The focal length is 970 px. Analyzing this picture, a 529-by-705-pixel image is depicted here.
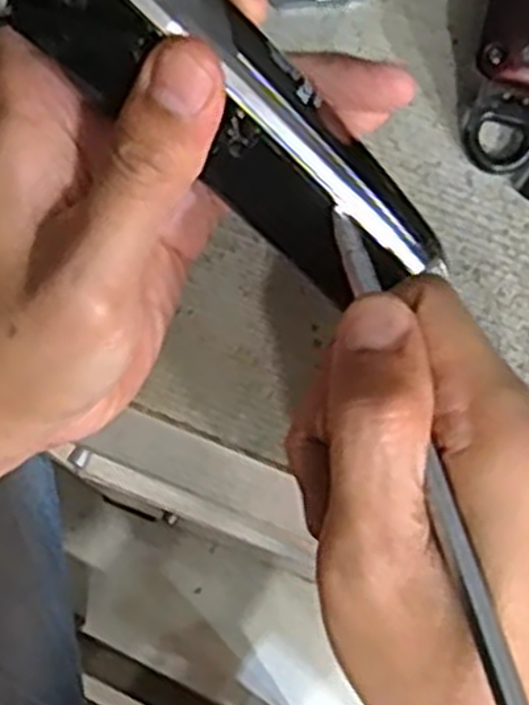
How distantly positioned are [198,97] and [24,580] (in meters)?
0.492

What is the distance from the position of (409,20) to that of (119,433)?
1.069ft

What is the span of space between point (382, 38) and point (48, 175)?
0.509 feet

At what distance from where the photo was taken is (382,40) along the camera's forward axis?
1.152ft

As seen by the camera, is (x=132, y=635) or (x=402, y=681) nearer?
(x=402, y=681)

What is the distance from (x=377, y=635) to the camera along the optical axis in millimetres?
224

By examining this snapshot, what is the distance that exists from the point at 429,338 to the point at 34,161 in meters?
0.109

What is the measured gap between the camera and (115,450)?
593mm

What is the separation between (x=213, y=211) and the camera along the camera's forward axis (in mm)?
298

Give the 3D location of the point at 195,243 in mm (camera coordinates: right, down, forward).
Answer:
(-21, -33, 301)

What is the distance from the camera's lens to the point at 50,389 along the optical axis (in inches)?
10.07

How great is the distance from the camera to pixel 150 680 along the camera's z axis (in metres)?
1.029

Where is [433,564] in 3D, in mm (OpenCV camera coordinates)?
(38, 48, 219)

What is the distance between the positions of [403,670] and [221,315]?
0.140 metres

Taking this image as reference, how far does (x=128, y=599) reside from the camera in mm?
1168

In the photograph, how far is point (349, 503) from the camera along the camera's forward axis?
0.723 ft

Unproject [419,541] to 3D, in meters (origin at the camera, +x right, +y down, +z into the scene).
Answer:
(0.035, 0.043, 0.220)

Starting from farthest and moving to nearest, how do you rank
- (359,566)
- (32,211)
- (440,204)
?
(440,204), (32,211), (359,566)

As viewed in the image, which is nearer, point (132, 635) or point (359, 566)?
point (359, 566)

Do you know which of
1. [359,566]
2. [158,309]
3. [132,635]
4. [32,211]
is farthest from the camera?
[132,635]

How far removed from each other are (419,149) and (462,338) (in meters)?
0.128

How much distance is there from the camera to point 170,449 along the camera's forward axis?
1.936 feet
